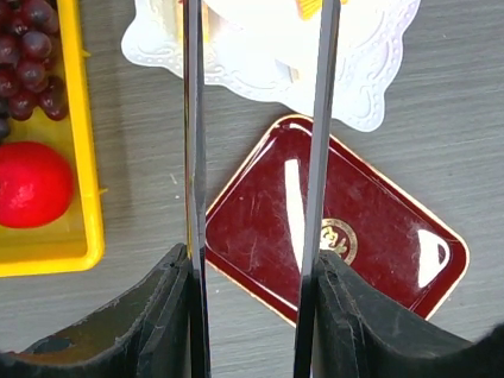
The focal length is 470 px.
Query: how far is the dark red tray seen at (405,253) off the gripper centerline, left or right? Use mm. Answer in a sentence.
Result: It comes to 146 mm to the right.
